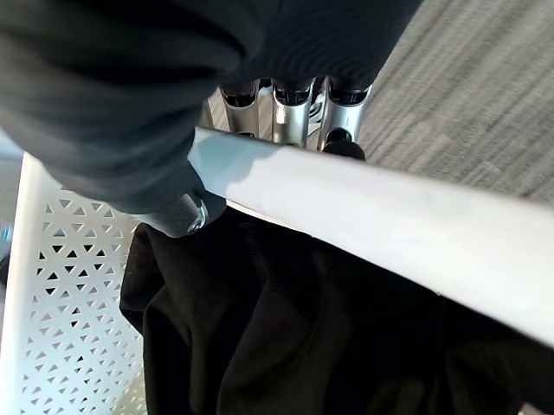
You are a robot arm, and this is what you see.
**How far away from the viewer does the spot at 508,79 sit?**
21.3 inches

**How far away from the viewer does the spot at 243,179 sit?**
3.6 inches

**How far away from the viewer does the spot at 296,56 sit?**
2.7 inches

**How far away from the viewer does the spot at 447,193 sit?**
2.4 inches

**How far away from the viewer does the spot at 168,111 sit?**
2.4 inches

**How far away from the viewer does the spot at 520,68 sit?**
20.8 inches

